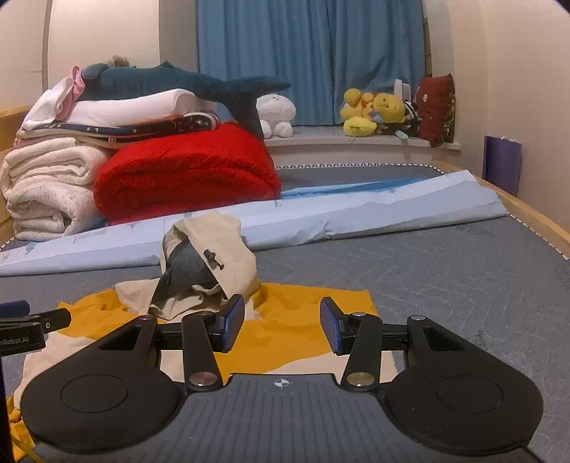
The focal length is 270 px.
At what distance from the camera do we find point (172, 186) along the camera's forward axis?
69.1 cm

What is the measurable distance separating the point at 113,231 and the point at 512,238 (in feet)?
3.691

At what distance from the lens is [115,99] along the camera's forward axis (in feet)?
2.450

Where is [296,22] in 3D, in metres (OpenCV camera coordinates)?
(0.086, -1.554, 1.456)

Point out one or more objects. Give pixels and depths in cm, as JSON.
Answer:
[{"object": "jacket", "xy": [303, 342], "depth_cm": 31.9}, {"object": "hood", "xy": [232, 245], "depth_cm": 42.1}]

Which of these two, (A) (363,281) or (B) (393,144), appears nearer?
(A) (363,281)

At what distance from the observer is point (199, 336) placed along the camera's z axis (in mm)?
78

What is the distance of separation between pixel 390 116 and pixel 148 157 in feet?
3.758

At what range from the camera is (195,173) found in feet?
2.216

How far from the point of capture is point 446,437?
0.108 feet

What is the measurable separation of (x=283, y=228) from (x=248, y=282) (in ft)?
0.841

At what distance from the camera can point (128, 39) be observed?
89.4cm

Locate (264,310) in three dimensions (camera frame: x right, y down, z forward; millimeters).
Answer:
(-31, 112, 402)

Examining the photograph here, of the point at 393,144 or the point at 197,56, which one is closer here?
the point at 393,144

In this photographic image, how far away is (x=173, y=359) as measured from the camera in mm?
306

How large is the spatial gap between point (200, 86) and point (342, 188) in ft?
2.009

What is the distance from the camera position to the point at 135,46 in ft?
3.013

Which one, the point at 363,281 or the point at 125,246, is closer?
the point at 363,281
